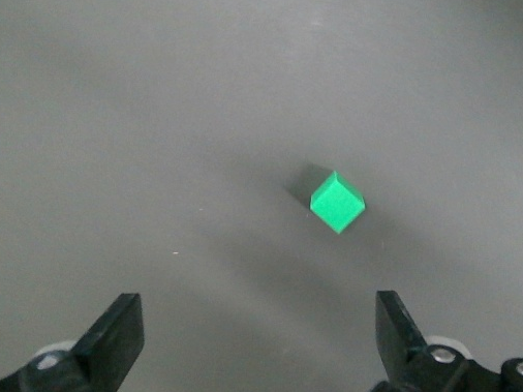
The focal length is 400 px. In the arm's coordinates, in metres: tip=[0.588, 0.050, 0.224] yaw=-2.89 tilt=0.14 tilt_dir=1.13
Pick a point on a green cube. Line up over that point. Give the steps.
Green cube: pixel (336, 203)
Where the gripper would land: (296, 184)
Gap right in the picture ≈ 0.037 m
Gap up in the picture ≈ -0.009 m
Picture right, in the arm's axes = (cos(yaw), sin(yaw)) = (cos(-2.89), sin(-2.89)) = (-0.969, -0.249)
Picture up, in the arm's axes = (-sin(yaw), cos(yaw)) = (0.249, -0.969)
Move = gap right · picture right + gap up · picture up = 0.037 · (-0.969, -0.249) + (-0.009) · (0.249, -0.969) = (-0.038, 0.000) m
Goal = tip + move = (0.588, 0.050) + (-0.038, 0.000) = (0.550, 0.050) m
Length of the move = √((-0.038)² + 0.000²) = 0.038 m
Lined up to begin with (within 0.02 m)? 0.038 ≥ 0.02, so no
